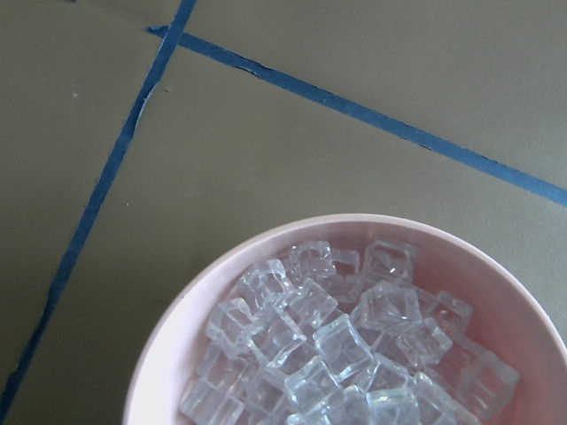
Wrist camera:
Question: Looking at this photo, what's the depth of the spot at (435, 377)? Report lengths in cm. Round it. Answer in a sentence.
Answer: In camera coordinates, the spot at (435, 377) has a depth of 22 cm.

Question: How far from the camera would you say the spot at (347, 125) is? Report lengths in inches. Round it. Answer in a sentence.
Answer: Seen from the camera, the spot at (347, 125) lies at a depth of 11 in.

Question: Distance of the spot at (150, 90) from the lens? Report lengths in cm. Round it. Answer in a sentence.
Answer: The spot at (150, 90) lies at roughly 28 cm from the camera.

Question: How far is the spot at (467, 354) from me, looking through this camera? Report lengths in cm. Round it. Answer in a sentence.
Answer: Measured from the camera, the spot at (467, 354) is 22 cm away.

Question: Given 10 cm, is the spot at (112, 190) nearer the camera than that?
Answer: No

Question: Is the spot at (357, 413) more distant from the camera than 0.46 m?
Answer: No

